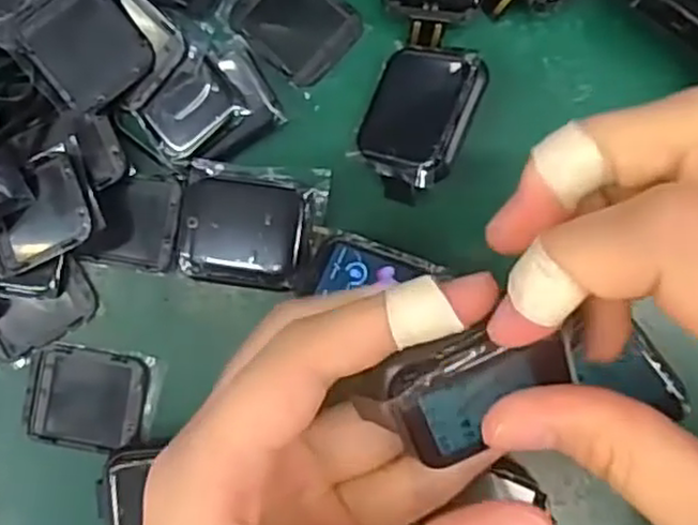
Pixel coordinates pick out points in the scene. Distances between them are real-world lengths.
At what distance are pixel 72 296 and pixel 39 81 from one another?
7.3cm

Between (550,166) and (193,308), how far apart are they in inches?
5.48

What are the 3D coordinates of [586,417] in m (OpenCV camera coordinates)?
(0.048, 0.032, 0.164)

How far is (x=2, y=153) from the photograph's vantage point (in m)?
0.234

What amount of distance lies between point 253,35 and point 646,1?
12.6 cm

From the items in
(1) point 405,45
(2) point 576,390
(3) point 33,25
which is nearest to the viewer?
(2) point 576,390

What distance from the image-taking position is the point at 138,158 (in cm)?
24.5

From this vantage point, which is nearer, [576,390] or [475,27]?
[576,390]

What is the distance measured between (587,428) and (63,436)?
172mm

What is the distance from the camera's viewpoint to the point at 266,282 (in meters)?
0.238

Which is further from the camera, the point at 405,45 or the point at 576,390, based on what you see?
the point at 405,45

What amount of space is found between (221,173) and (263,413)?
10.5cm

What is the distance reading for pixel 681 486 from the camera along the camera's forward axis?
15.6 cm

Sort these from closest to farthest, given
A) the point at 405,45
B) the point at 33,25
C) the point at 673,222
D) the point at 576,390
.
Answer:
1. the point at 673,222
2. the point at 576,390
3. the point at 33,25
4. the point at 405,45

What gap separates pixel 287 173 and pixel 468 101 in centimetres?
6.1

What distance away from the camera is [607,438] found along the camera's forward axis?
0.533 ft

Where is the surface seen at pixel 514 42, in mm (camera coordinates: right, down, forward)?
(56, -75, 259)

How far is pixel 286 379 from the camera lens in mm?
158

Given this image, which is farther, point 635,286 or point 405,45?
point 405,45

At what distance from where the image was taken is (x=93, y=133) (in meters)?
0.244

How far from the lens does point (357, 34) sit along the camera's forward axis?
25.6cm

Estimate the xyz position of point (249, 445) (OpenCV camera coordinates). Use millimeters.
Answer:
(-21, 38, 157)

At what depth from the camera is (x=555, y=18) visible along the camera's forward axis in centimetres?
25.9
